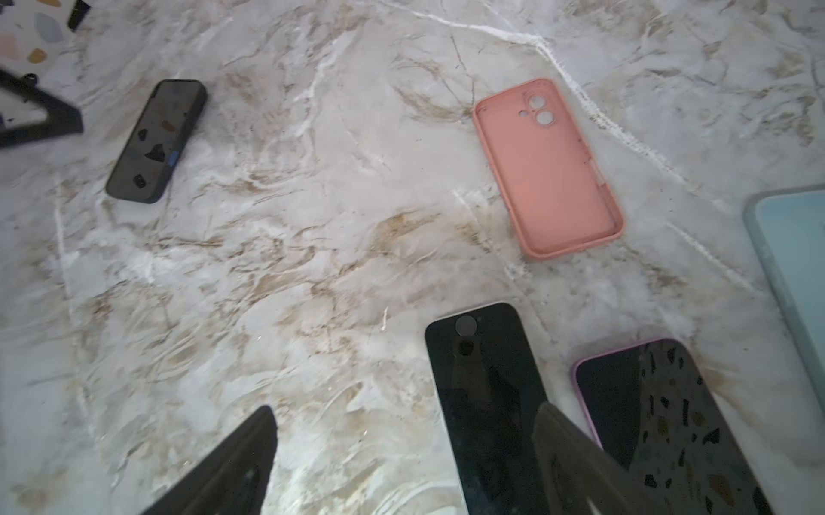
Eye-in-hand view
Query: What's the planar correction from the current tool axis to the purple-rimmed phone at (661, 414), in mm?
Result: You'd move 152 mm to the right and 69 mm down.
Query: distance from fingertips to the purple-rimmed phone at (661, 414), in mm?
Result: approx 174 mm
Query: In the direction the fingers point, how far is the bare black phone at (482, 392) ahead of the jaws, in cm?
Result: 7.2 cm or so.
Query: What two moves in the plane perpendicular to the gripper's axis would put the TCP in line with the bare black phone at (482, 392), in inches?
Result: The in-plane displacement from the gripper axis to the bare black phone at (482, 392) amounts to 2.0 in to the right and 3.0 in down.
